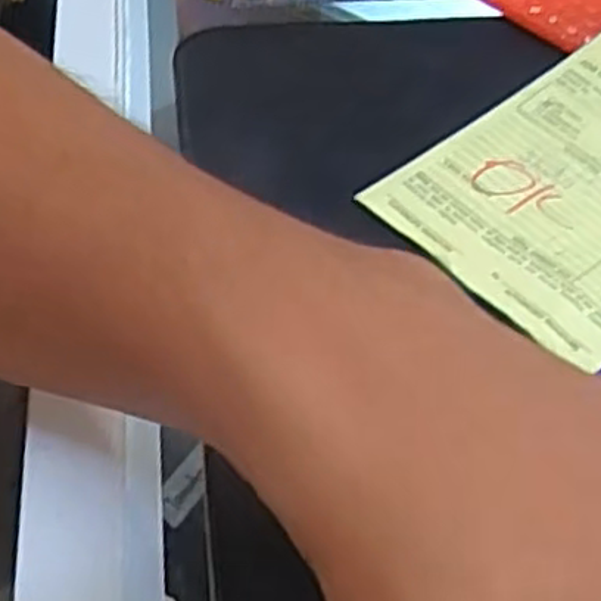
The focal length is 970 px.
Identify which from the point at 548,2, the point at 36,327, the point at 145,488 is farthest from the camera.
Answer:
the point at 548,2

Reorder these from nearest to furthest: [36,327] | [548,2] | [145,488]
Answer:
[36,327], [145,488], [548,2]

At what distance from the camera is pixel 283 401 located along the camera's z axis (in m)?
0.153

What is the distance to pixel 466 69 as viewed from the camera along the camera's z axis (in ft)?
1.341

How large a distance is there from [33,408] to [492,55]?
0.245 meters

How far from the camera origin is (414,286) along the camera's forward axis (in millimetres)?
176

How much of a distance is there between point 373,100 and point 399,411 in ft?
0.898

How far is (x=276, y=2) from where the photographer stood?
0.438 m

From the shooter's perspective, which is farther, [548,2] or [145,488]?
[548,2]

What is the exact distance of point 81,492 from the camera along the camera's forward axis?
0.276 meters

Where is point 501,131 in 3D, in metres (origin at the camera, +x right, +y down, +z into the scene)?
(0.078, -0.066, 0.375)

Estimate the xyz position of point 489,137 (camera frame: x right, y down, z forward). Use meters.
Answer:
(0.073, -0.063, 0.374)

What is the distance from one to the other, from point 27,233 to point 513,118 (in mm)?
239

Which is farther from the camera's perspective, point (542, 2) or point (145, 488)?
point (542, 2)

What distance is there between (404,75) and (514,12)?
6.0 centimetres

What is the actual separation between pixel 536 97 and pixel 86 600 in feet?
0.835

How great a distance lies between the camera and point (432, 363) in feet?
0.522

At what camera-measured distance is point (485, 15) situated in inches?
16.85

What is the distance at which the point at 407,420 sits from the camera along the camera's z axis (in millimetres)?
152

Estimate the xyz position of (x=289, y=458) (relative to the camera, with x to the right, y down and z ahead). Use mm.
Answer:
(-2, 25, 153)

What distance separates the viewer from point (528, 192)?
14.03 inches

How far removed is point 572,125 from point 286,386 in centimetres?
26.4
